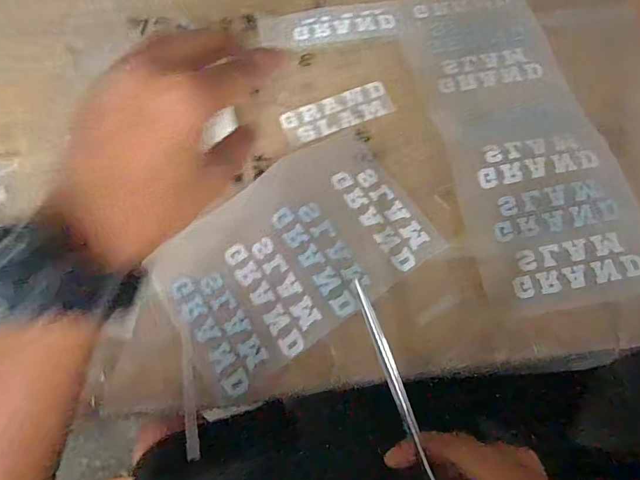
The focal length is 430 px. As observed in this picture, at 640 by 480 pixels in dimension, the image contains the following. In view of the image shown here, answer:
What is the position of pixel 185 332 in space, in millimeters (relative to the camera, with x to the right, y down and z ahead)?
(-87, 61, 286)

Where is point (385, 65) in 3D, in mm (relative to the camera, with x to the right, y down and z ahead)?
(55, -146, 354)

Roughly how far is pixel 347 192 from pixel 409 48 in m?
0.149

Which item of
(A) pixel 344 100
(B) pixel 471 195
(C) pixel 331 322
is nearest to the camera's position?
(C) pixel 331 322

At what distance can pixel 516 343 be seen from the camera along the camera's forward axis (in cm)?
27.1

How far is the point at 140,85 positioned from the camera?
0.657ft

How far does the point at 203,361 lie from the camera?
0.278 m

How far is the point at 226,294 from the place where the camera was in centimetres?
29.4

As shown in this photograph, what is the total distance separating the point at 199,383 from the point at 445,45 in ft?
1.073

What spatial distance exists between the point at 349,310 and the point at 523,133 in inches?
7.45

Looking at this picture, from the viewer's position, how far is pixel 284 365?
272mm

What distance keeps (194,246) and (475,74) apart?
10.38 inches

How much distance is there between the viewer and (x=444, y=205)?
30.5 cm

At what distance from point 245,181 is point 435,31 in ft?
0.697

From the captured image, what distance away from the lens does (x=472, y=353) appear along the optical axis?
10.82 inches

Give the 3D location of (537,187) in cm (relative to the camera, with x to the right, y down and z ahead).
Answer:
(15.6, -3.8, 29.6)

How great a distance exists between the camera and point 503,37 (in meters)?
0.356

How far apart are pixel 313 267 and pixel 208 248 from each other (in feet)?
0.255

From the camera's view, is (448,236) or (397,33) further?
(397,33)

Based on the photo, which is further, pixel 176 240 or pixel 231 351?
pixel 176 240

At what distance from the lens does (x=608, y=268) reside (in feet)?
0.897

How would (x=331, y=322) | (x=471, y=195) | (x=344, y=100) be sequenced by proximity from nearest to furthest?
(x=331, y=322) → (x=471, y=195) → (x=344, y=100)

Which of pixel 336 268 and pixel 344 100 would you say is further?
pixel 344 100
